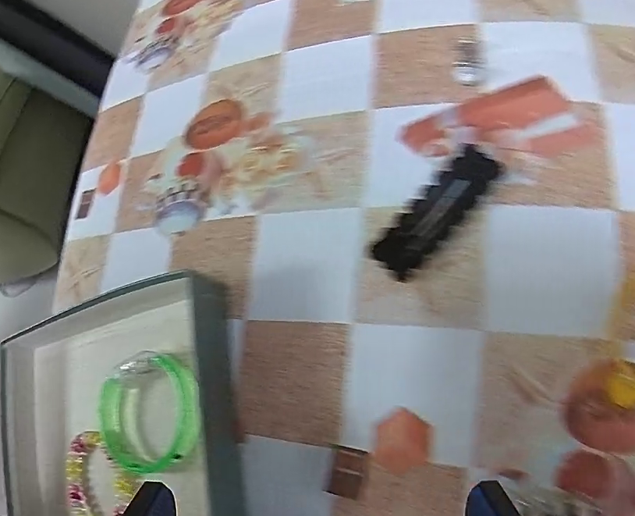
How far is point 233,261 from me, looking through this camera (m)? Number only. -> 0.290
What's the depth of the black hair clip @ 438,212 in this frame (m)? Number only. -> 0.238
What depth does the camera see the checkered tablecloth @ 301,286 at (m)? Number only. -> 0.264
Tell me the distance between the camera and point 193,161. Answer in m. Number only. -> 0.331
How far away from the viewer does point 78,307 sit (m)? Number only. -> 0.294
Is point 546,412 more distant from the camera than 0.09 m? Yes or no? -> Yes
Point 519,343 and point 69,202: which is further from the camera? -> point 69,202
The checkered tablecloth @ 301,286 is how far from the black hair clip @ 438,212 (m)? Number only. -> 0.084
